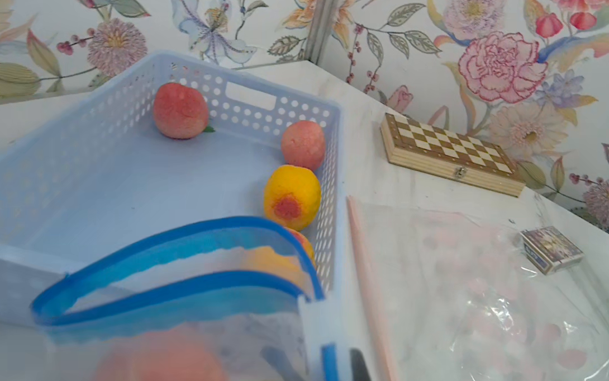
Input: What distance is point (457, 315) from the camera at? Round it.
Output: 15 inches
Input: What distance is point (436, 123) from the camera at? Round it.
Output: 31 inches
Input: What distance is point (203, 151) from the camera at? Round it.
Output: 19 inches
